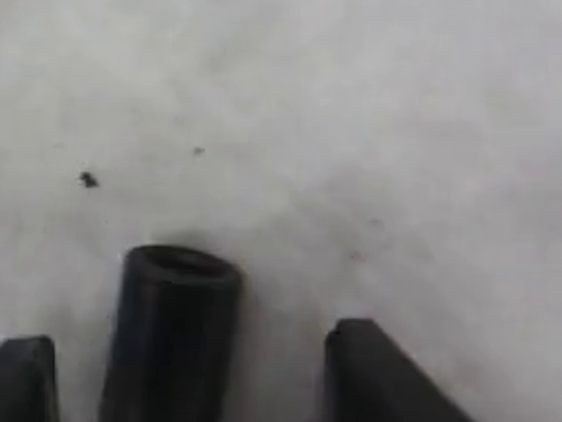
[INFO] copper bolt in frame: No
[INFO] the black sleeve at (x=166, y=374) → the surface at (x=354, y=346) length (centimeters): 5
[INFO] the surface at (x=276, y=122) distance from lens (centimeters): 15
